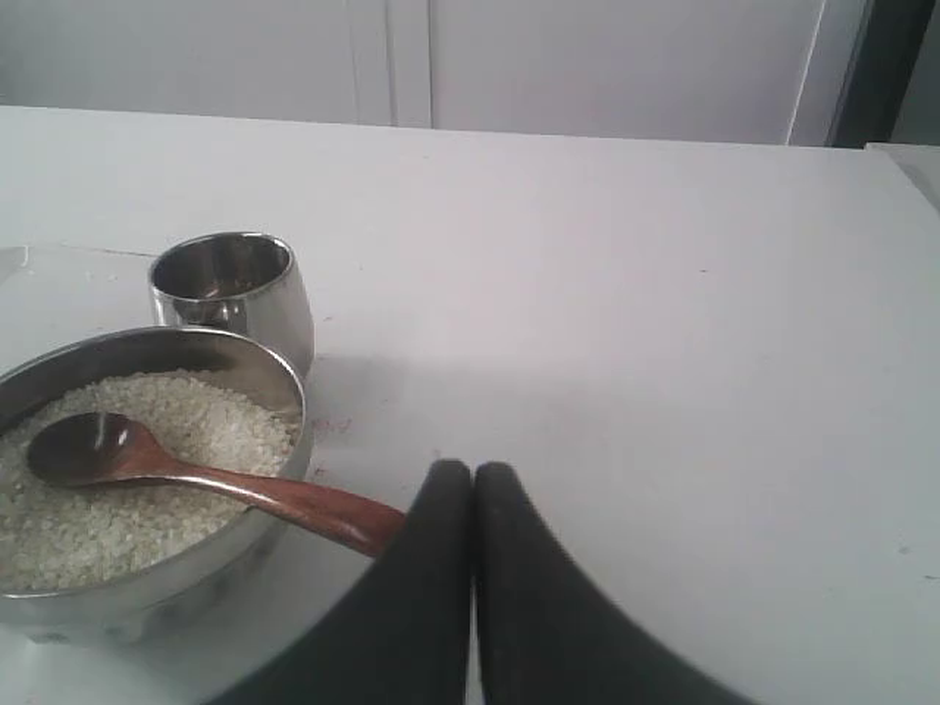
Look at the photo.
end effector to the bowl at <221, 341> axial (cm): 20.3
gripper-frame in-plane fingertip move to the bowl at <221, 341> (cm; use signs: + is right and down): (-10.8, 5.1)
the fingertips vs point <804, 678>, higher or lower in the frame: higher
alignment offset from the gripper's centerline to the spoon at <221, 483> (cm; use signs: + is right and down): (-7.9, 6.1)
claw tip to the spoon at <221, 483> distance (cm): 14.4
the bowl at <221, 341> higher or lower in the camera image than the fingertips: higher
